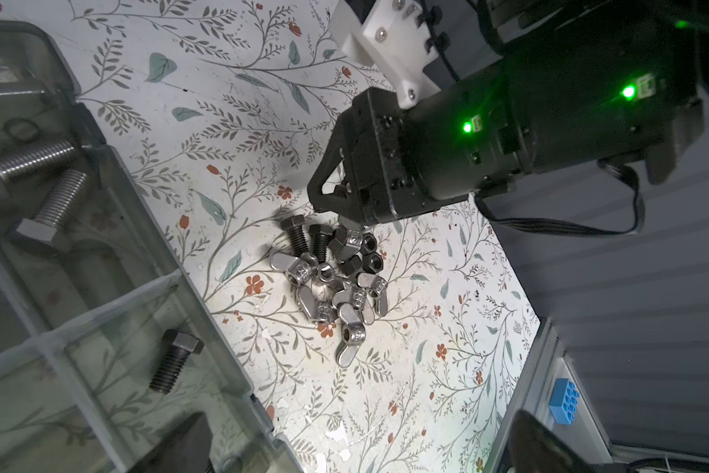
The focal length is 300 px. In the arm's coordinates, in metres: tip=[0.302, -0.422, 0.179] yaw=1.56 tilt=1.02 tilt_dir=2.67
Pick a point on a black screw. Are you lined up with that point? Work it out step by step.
Black screw: at (292, 225)
Going straight down, the gripper lands at: (221, 410)
Gap right in the image ≈ 0.031 m
Gap up in the image ≈ 0.137 m
Image right, in the arm's axes = (cos(yaw), sin(yaw)) = (cos(1.56), sin(1.56)) = (0.011, 1.000)
Image up, in the arm's axes = (-sin(yaw), cos(yaw)) = (-1.000, 0.011)
Move = gap right × image right + gap up × image up = 0.031 × (0.011, 1.000) + 0.137 × (-1.000, 0.011) = (-0.137, 0.033) m
Goal = tip + move = (0.302, -0.422) + (-0.137, 0.033) = (0.165, -0.389) m
Distance to move = √((-0.137)² + 0.033²) = 0.141 m
Lined up (within 0.02 m)? 0.141 ≥ 0.02, so no
